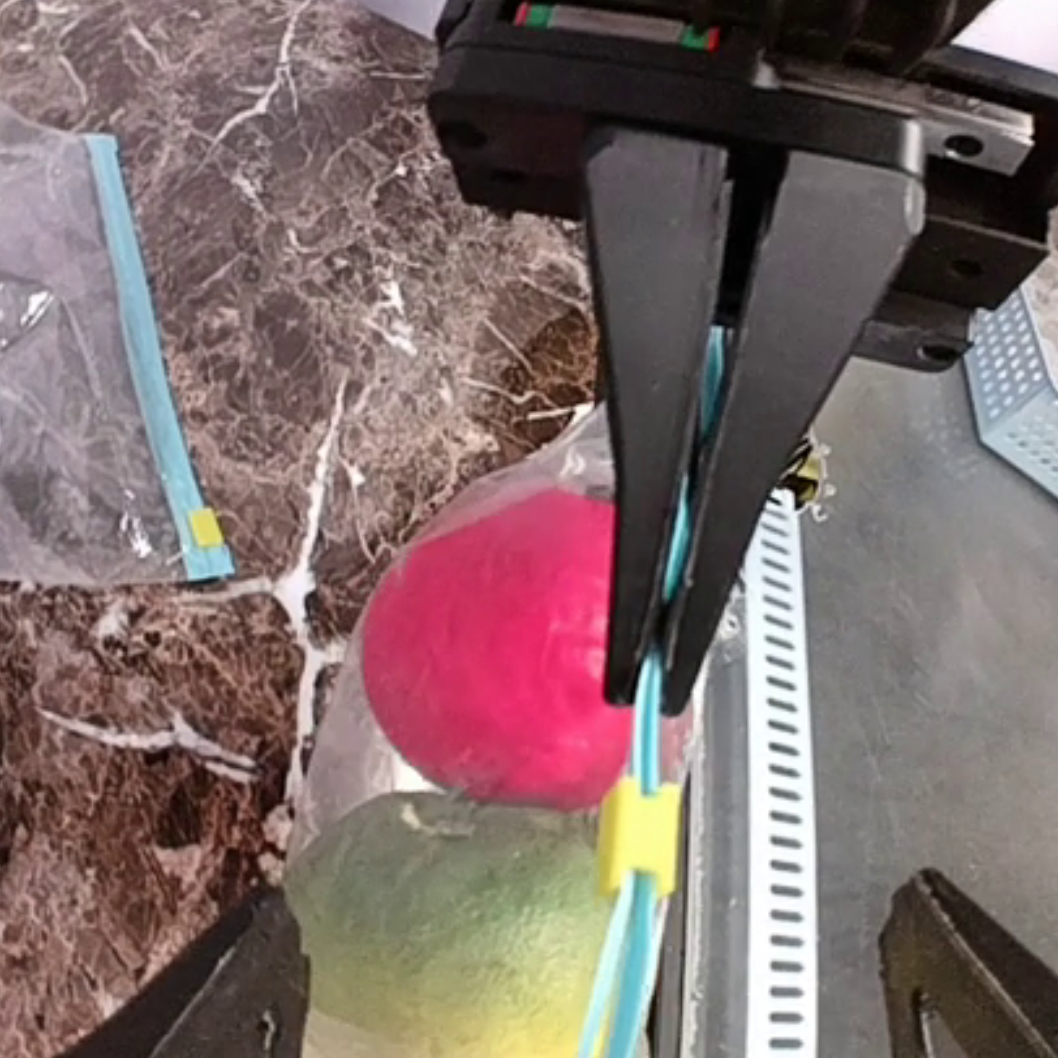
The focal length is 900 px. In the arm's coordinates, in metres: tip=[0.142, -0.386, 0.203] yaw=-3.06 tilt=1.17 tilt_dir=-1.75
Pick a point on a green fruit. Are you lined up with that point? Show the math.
Green fruit: pixel (452, 915)
Where the gripper would land if lowered vertically: (440, 965)
Gap right in the image ~ 0.002 m
Gap up in the image ~ 0.009 m
Image right, in the arm's axes = (cos(yaw), sin(yaw)) = (cos(-3.06), sin(-3.06)) = (-0.997, -0.082)
Image up, in the arm's axes = (-sin(yaw), cos(yaw)) = (0.082, -0.997)
Move = gap right * image right + gap up * image up = 0.002 * (-0.997, -0.082) + 0.009 * (0.082, -0.997) = (-0.001, -0.009) m
Target = tip + move = (0.142, -0.386) + (-0.001, -0.009) = (0.141, -0.395) m
Distance to move = sqrt((-0.001)**2 + (-0.009)**2) = 0.009 m
Lined up (within 0.02 m)? 0.009 < 0.02, so yes
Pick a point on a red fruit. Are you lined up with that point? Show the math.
Red fruit: pixel (486, 621)
Where the gripper would land if lowered vertically: (440, 965)
Gap right in the image ~ 0.005 m
Gap up in the image ~ 0.067 m
Image right, in the arm's axes = (cos(yaw), sin(yaw)) = (cos(-3.06), sin(-3.06)) = (-0.997, -0.082)
Image up, in the arm's axes = (-sin(yaw), cos(yaw)) = (0.082, -0.997)
Move = gap right * image right + gap up * image up = 0.005 * (-0.997, -0.082) + 0.067 * (0.082, -0.997) = (0.001, -0.067) m
Target = tip + move = (0.142, -0.386) + (0.001, -0.067) = (0.143, -0.453) m
Distance to move = sqrt(0.001**2 + (-0.067)**2) = 0.067 m
Lined up (within 0.02 m)? 0.067 >= 0.02, so no
